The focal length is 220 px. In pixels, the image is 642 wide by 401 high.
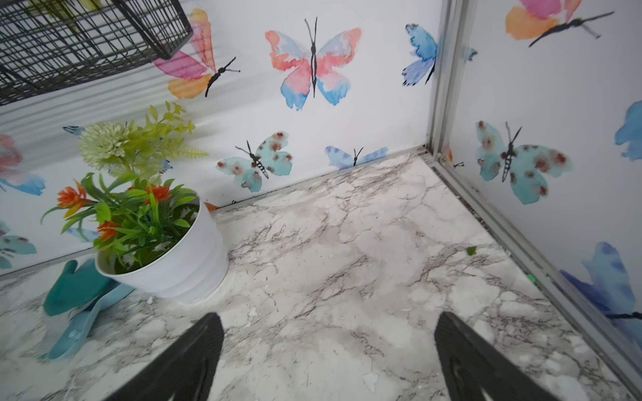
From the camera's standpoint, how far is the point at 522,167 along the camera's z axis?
32.4cm

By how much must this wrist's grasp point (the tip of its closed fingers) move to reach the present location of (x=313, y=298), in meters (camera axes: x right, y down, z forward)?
(-0.013, 0.075, 0.210)

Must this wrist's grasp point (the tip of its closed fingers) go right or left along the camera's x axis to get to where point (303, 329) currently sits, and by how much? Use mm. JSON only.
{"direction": "left", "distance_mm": 24}

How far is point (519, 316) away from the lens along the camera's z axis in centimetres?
24.7

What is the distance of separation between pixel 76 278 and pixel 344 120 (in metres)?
0.520

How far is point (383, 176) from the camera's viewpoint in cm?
43.7

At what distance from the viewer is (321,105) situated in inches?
16.05

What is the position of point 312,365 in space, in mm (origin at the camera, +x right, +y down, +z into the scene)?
(-12, 176, 254)

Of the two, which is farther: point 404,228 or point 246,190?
point 246,190

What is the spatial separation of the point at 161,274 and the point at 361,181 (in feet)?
1.108

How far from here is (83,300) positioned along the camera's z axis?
13.08 inches

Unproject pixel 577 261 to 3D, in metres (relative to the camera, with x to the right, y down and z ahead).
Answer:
(0.323, 0.074, 0.283)

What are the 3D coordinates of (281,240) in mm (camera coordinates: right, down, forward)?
(-70, 65, 381)

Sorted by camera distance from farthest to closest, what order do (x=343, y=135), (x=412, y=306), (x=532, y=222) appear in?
(x=343, y=135) → (x=532, y=222) → (x=412, y=306)

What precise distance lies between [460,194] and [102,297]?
60.7cm

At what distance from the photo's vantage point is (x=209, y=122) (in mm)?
388

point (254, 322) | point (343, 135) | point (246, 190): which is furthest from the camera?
point (246, 190)

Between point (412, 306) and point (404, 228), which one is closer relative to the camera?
point (412, 306)

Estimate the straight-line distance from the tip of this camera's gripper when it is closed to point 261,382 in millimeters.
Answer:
223

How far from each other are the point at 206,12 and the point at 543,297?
21.03 inches

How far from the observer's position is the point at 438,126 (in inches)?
18.02

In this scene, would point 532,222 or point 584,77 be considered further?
point 532,222

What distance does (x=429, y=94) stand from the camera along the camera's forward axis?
1.423ft

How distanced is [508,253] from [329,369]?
28.5 centimetres

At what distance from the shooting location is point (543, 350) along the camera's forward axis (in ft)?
0.737

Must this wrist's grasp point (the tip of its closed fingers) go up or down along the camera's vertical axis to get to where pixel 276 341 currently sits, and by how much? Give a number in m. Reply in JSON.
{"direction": "down", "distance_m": 0.113}

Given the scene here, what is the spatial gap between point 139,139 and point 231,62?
167 mm
